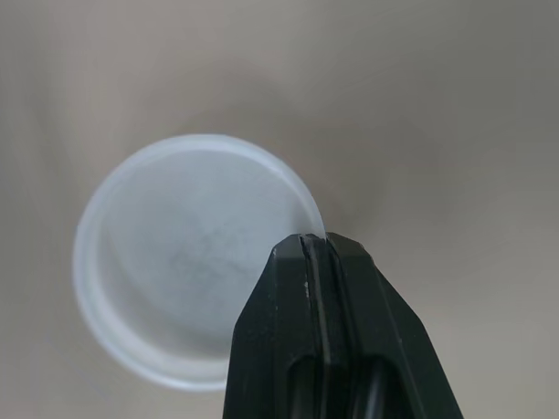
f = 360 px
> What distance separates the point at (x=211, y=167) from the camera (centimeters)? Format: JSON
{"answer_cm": 10.3}
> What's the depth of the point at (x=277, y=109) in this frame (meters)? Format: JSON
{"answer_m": 0.116}
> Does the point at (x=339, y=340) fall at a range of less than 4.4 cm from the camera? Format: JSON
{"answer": false}
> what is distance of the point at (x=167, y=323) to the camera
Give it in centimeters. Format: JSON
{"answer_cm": 10.3}
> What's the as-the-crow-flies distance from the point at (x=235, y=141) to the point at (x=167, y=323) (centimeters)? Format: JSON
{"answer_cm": 5.6}
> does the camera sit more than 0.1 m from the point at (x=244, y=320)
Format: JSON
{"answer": false}
